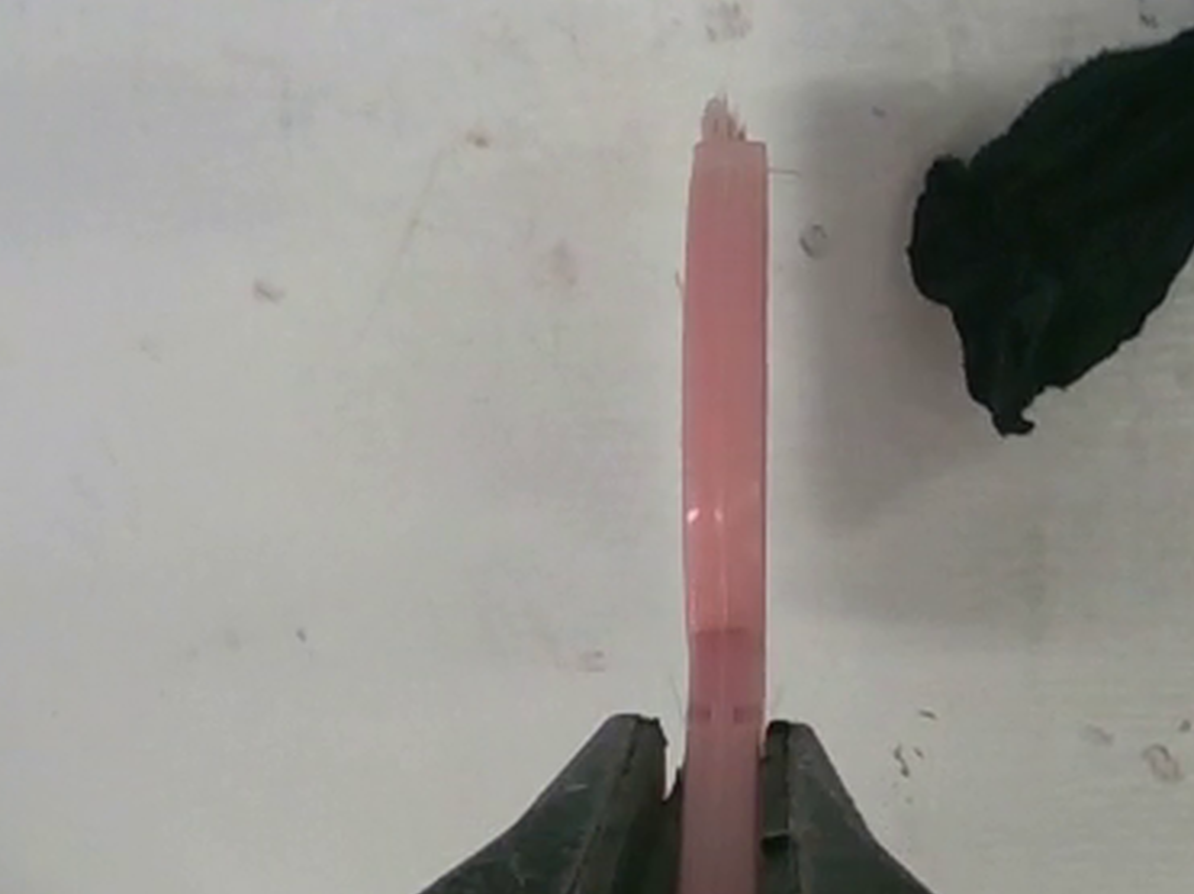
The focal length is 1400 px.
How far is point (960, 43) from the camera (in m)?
0.265
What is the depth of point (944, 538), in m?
0.316
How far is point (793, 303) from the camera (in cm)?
30.0
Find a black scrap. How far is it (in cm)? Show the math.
Position in the image: (1060, 223)
Edges: (1045, 90), (1190, 250)
Size in pixels = sqrt((1190 - 1045)^2 + (250 - 90)^2) = 216 px
Physical size ≈ 4.1 cm
Distance from the camera = focal length * physical size / size in pixels = 1400 * 4.1 / 216 = 26.6 cm
